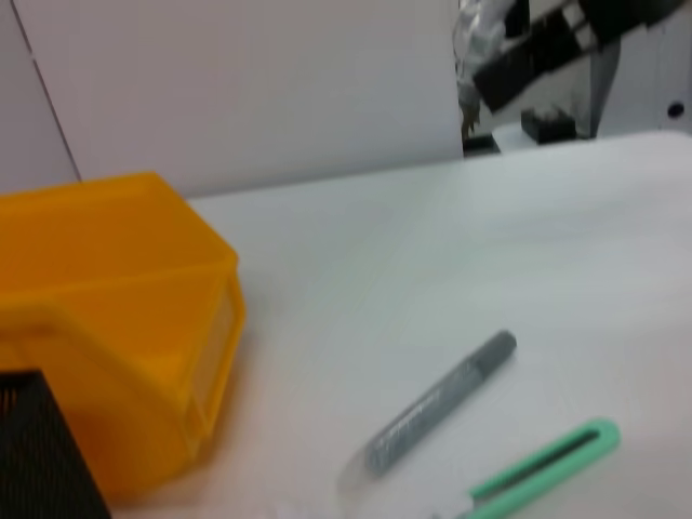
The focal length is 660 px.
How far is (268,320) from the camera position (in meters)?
0.449

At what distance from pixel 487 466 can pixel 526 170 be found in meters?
0.352

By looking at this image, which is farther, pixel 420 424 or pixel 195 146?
pixel 195 146

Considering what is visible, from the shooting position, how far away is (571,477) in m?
0.296

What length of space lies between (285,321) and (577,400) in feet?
0.632

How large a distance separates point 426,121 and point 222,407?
389 millimetres

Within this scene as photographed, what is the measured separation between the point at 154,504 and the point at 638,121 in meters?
1.831

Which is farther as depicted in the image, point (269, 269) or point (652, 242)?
point (269, 269)

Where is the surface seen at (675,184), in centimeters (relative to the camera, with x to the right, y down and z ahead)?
(26.1, -6.1, 51.7)

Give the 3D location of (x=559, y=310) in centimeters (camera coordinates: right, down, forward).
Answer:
(13.3, 2.9, 40.1)

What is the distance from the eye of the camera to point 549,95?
2141 millimetres

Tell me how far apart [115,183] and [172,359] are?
0.385ft

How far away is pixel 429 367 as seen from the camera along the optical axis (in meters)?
0.377

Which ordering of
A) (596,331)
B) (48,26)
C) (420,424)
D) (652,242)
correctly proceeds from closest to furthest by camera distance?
(420,424), (596,331), (652,242), (48,26)

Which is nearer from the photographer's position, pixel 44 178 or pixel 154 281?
pixel 154 281

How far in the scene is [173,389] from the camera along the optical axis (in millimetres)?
301

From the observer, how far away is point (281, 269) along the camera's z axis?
0.510 meters

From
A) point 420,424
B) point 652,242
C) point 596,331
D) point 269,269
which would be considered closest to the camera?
point 420,424

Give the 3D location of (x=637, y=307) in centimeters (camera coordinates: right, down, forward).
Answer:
(17.5, 2.6, 39.0)

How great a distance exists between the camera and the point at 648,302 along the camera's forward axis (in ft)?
1.287

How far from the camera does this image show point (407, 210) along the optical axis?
56.6cm

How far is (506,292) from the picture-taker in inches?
16.84

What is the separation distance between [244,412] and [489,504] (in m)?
0.147
